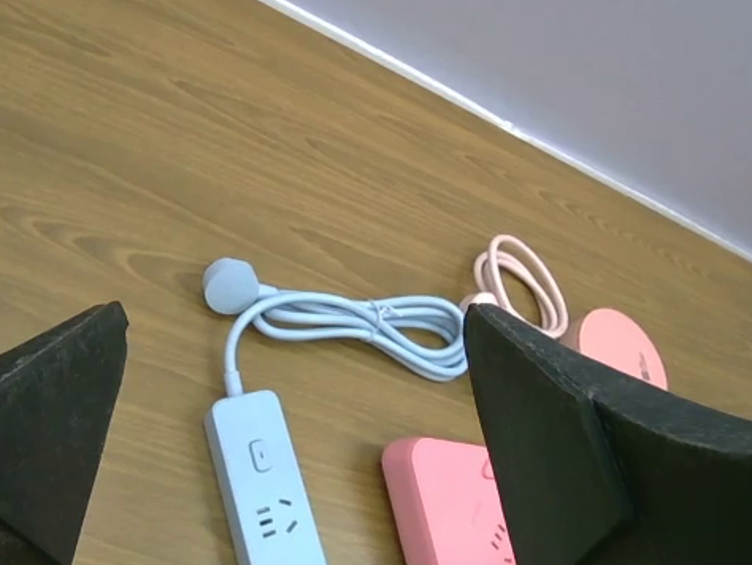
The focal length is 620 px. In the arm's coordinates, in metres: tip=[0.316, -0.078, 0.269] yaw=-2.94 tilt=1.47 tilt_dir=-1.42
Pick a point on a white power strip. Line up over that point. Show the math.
White power strip: pixel (281, 561)
Spot straight below the gripper: (117, 505)
Gap right in the image ≈ 0.090 m
Gap up in the image ≈ -0.026 m
Image right, in the arm's axes = (cos(yaw), sin(yaw)) = (cos(-2.94), sin(-2.94)) = (-0.980, -0.200)
Image up, in the arm's axes = (-sin(yaw), cos(yaw)) = (0.200, -0.980)
Move = gap right * image right + gap up * image up = 0.090 * (-0.980, -0.200) + (-0.026) * (0.200, -0.980) = (-0.093, 0.007) m
Target = tip + move = (0.316, -0.078) + (-0.093, 0.007) = (0.223, -0.071) m
Length of the move = sqrt((-0.093)^2 + 0.007^2) = 0.093 m
Lined up to begin with (within 0.02 m)? 0.093 >= 0.02, so no
